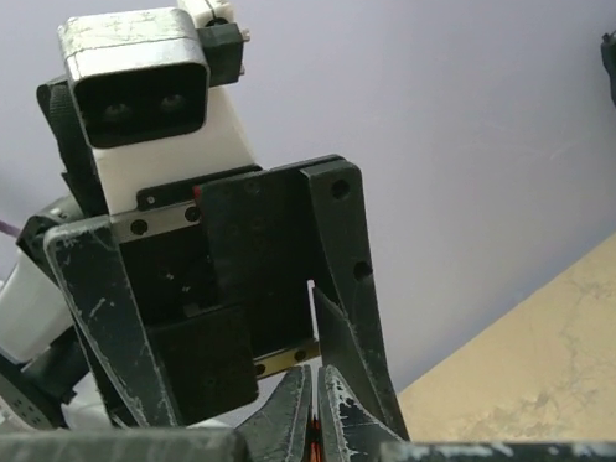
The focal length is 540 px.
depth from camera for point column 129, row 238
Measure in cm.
Approximately 19.6 cm.
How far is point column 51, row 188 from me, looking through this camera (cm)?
Roughly 68.2 cm from the viewpoint.
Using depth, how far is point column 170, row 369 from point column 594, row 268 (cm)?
58.5 cm or so.
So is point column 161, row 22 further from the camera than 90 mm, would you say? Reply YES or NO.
YES
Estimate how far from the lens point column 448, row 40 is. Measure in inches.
It's about 25.5 in away.
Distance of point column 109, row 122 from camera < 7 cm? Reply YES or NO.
NO
